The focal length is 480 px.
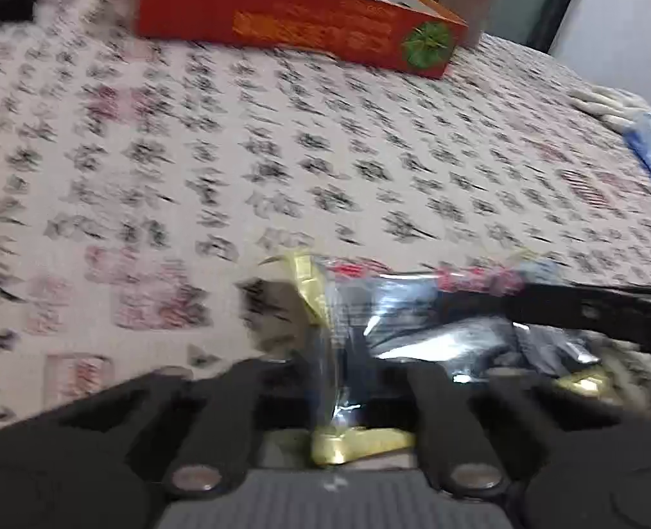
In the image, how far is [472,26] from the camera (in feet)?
2.108

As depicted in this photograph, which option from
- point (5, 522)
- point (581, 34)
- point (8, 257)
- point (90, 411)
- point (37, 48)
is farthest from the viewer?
point (581, 34)

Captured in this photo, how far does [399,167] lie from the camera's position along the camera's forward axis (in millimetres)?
309

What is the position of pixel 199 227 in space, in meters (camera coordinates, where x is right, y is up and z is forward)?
(-0.058, 0.016, 0.215)

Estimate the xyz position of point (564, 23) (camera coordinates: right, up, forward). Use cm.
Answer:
(146.2, 144.5, 240.3)

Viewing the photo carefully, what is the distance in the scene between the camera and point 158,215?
213 millimetres

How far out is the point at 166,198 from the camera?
223 mm

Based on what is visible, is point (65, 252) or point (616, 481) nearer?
point (616, 481)

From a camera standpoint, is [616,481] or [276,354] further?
[276,354]

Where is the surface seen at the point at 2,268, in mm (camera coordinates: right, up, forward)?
(-130, -4, 163)

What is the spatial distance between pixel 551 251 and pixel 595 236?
6.9 cm

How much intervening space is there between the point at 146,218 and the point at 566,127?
0.498 m

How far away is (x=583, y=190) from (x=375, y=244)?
0.829ft

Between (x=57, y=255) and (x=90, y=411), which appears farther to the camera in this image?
(x=57, y=255)

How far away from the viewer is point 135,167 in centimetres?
23.2

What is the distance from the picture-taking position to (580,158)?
44.4cm

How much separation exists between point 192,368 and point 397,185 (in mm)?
178

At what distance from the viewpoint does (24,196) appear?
0.632 ft

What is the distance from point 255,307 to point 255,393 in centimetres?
10.6

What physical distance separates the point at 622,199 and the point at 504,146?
13.6 cm

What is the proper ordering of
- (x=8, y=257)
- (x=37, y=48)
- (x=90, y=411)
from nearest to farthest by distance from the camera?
1. (x=90, y=411)
2. (x=8, y=257)
3. (x=37, y=48)

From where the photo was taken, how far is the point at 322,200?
0.257 metres

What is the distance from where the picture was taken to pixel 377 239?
0.246 m
